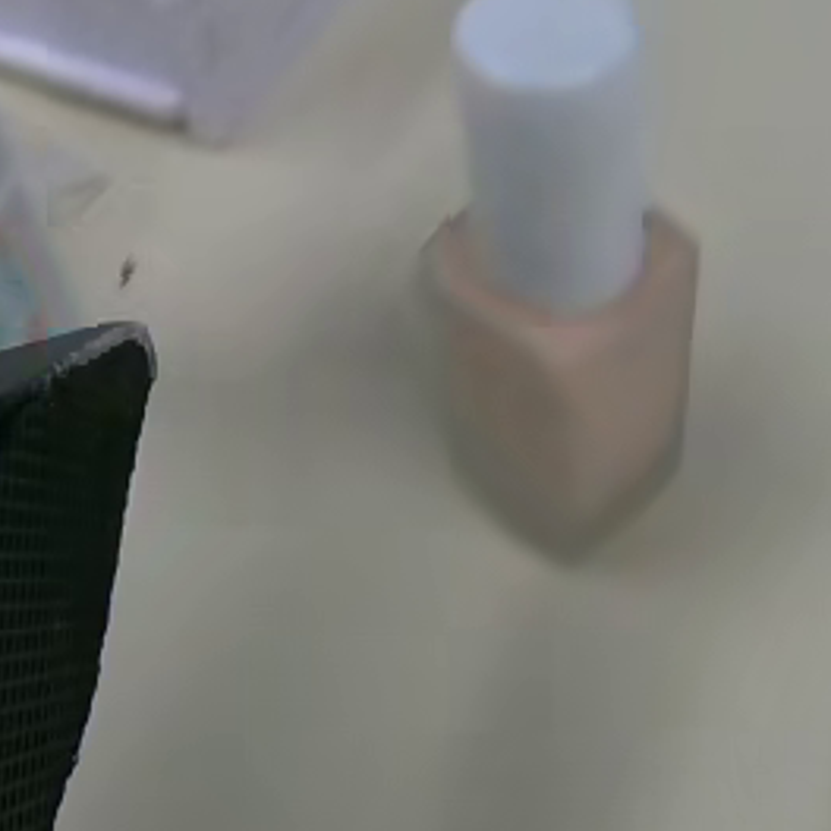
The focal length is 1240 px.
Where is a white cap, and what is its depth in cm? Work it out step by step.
Position in the image: (546, 39)
Endpoints: (471, 148), (643, 135)
Apparent size = √((643 - 471)² + (148 - 135)²) = 172 px
Real size ≈ 2.3 cm
Depth = focal length · real size / apparent size = 1240 · 2.3 / 172 = 16.6 cm
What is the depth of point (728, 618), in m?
0.210
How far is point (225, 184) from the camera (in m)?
0.285
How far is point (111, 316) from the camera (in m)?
0.262
